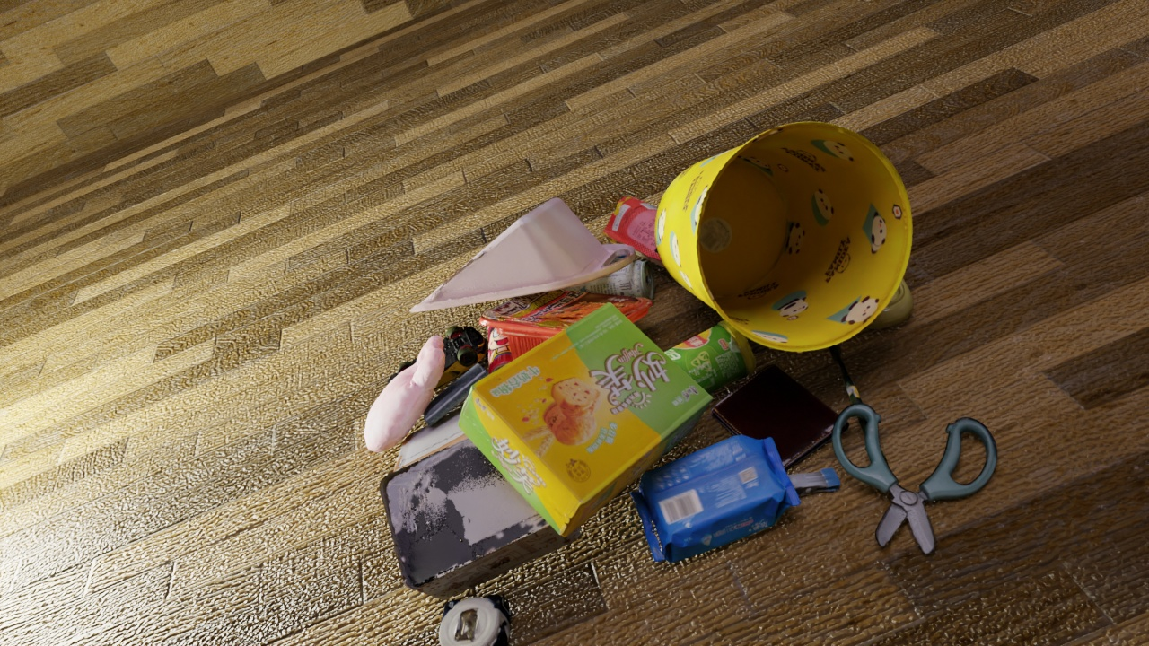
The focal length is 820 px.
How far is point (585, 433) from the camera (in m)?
0.792
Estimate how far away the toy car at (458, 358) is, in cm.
113.6
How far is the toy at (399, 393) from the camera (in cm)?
103.6
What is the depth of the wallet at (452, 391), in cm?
105.0
